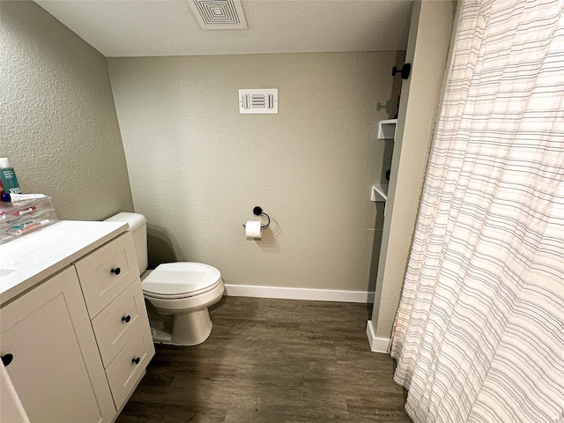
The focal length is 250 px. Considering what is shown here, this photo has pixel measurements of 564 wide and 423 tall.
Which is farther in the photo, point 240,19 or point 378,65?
point 378,65

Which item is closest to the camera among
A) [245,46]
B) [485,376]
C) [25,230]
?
[485,376]

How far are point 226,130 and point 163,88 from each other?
49 cm

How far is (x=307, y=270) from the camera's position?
6.79ft

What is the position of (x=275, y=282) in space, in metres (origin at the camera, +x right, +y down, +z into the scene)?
(-0.06, 0.61, 2.14)

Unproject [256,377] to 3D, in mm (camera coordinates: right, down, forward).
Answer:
(-153, 978, 1474)

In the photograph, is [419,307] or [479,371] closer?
[479,371]

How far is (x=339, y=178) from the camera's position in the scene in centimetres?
180

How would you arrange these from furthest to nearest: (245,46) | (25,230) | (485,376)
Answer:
(245,46), (25,230), (485,376)

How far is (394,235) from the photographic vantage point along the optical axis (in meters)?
1.37

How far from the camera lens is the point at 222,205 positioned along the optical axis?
1945mm

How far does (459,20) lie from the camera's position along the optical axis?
98 centimetres

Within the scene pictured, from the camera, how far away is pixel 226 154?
181 centimetres

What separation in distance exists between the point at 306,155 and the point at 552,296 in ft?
4.59

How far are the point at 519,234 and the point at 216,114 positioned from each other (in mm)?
1680

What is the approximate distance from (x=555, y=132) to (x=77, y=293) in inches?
60.7

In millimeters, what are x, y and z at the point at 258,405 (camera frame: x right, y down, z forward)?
(-124, 1028, 1324)

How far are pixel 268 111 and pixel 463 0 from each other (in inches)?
42.3

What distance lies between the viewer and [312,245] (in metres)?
1.99

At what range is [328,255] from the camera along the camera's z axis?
2.00 meters

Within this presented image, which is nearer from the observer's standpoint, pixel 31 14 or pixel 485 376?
pixel 485 376

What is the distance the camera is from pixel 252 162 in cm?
182

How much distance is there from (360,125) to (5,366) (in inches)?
74.9
